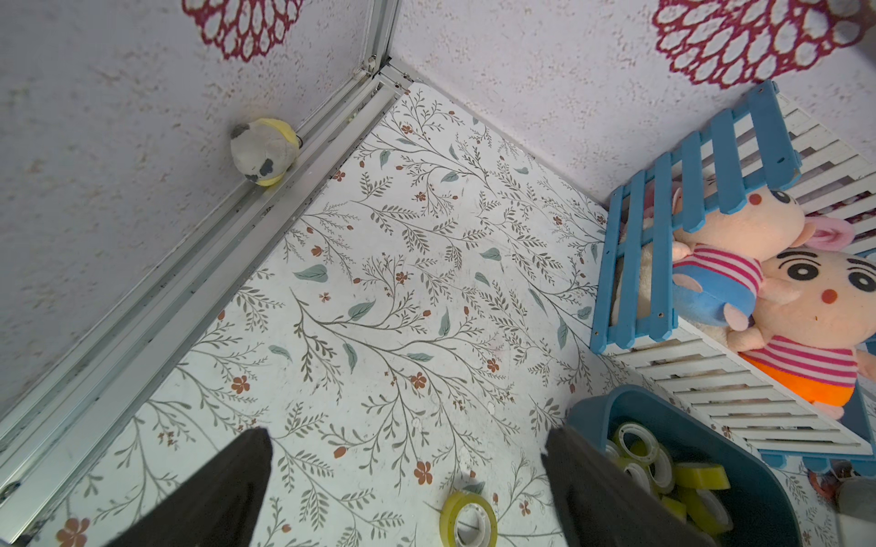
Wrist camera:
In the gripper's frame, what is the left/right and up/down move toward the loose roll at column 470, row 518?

0.049m right; 0.224m down

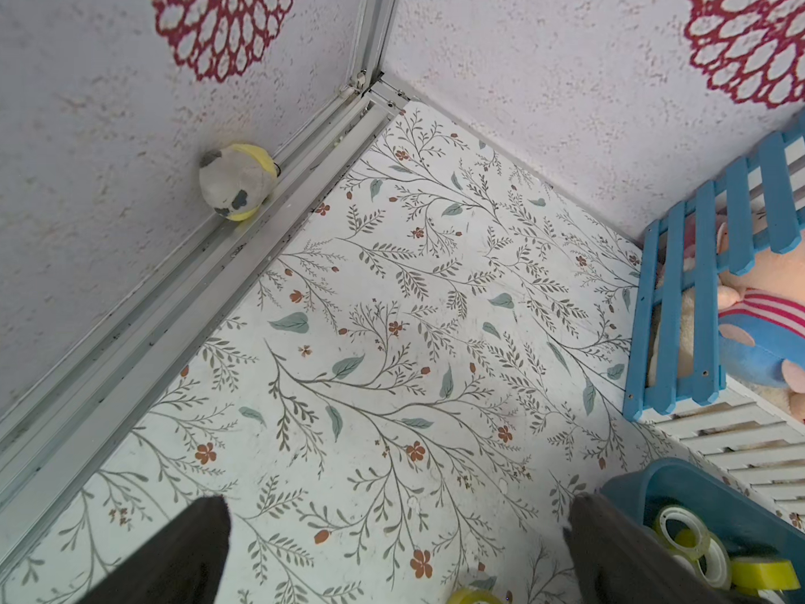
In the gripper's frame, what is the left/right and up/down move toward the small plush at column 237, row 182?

0.156m left; 0.022m up

